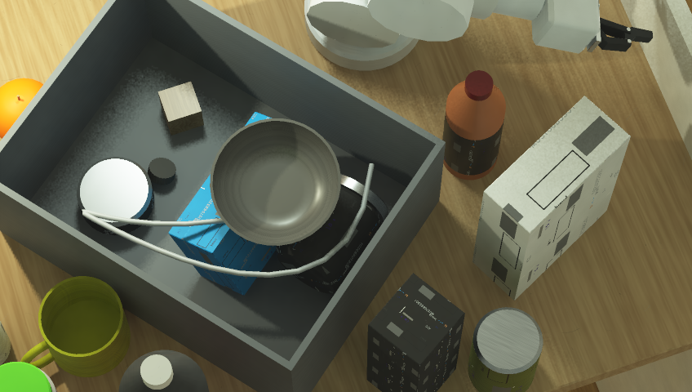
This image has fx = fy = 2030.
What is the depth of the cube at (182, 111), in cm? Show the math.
Actual size ~ 5.2 cm
Opposite edges: (174, 86), (188, 129)
Apparent size = sqrt((188 - 174)**2 + (129 - 86)**2) = 45 px
Distance from the camera = focal length * actual size / apparent size = 2030 * 5.2 / 45 = 234.6 cm
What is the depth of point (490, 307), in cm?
226.7
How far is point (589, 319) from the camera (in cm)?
226.1
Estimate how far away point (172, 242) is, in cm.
229.3
